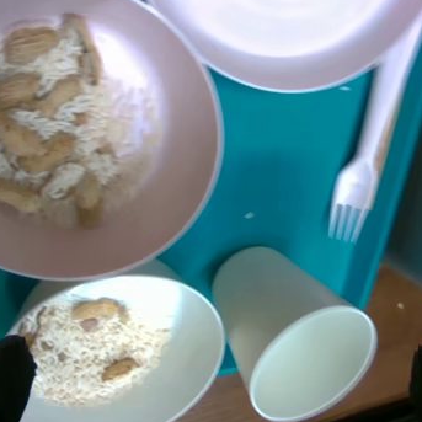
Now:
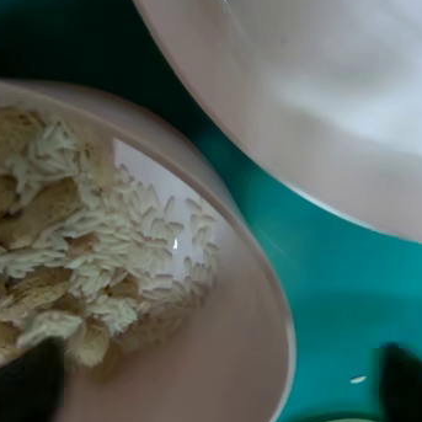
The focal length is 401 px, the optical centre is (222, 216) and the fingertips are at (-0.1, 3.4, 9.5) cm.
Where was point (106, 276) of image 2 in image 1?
[96, 141]
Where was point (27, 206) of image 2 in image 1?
[49, 90]
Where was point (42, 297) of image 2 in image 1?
[61, 152]
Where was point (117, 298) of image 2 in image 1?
[104, 154]
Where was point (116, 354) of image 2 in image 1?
[102, 205]
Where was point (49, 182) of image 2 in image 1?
[62, 76]
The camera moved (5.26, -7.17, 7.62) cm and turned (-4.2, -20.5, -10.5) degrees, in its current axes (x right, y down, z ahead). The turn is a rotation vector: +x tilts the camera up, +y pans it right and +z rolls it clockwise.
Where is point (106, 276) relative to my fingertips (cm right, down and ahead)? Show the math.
In image 1: (96, 141)
Lens distortion: small
With the camera's turn undone = (96, 141) rotated by (4.2, 20.5, 10.5) degrees = (260, 105)
Shift in y = 105 - 276 = -171 px
Pixels from centre = 105 - 216 = -111 px
Depth = (focal length * move down - pixels from centre * move ahead) / shift = (401 * (-7.17) - (-111) * 7.62) / (-171) = (-2875.17 - (-845.82)) / (-171) = -2029.35 / (-171) = 11.9 cm
Right of the camera = (x - centre x) * depth / focal length = (106 - 222) * 11.9 / 401 = -3.4 cm
Down from the camera = (y - centre y) * depth / focal length = (276 - 216) * 11.9 / 401 = 1.8 cm
From the fingertips = (right, down, depth) - fingertips = (-3.4, 1.8, 11.9) - (-0.1, 3.4, 9.5) = (-3.3, -1.6, 2.4) cm
Would closing now pinch that exact spot? no
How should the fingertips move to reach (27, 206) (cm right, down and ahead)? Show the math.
In image 1: (49, 90)
Lens distortion: small
With the camera's turn undone = (49, 90) rotated by (4.2, 20.5, 10.5) degrees = (226, 52)
Shift in x = 226 - 27 = 199 px
Pixels from centre = 226 - 222 = 4 px
Depth = (focal length * move right - pixels from centre * move ahead) / shift = (401 * 5.26 - 4 * 7.62) / 199 = (2109.26 - 30.48) / 199 = 2078.78 / 199 = 10.4 cm
Right of the camera = (x - centre x) * depth / focal length = (27 - 222) * 10.4 / 401 = -5.1 cm
Down from the camera = (y - centre y) * depth / focal length = (206 - 216) * 10.4 / 401 = -0.3 cm
From the fingertips = (right, down, depth) - fingertips = (-5.1, -0.3, 10.4) - (-0.1, 3.4, 9.5) = (-5.0, -3.7, 0.9) cm
Would closing now pinch that exact spot? no
